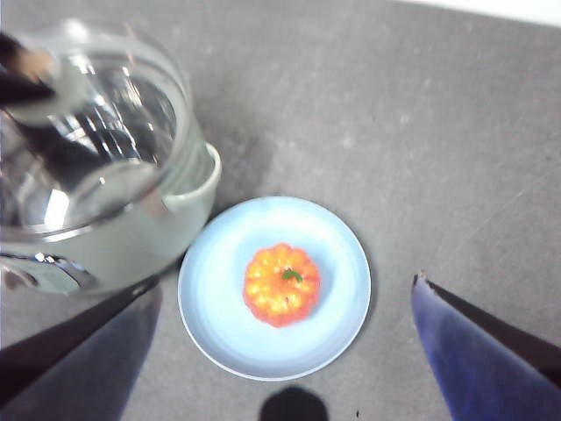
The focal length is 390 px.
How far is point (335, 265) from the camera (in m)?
0.436
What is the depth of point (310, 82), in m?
0.596
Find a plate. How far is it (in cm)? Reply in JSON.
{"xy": [337, 263], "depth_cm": 43.6}
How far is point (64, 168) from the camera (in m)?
0.471
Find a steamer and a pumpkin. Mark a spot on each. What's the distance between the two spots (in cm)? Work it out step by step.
Steamer: pixel (131, 236), depth ≈ 35.3 cm
Pumpkin: pixel (281, 285), depth ≈ 37.2 cm
Offset across the image ≈ 14.1 cm
Depth offset = 37.2 - 35.3 = 1.9 cm
Total distance = √(offset across the image² + depth offset²) = √(14.1² + 1.9²) = 14.2 cm
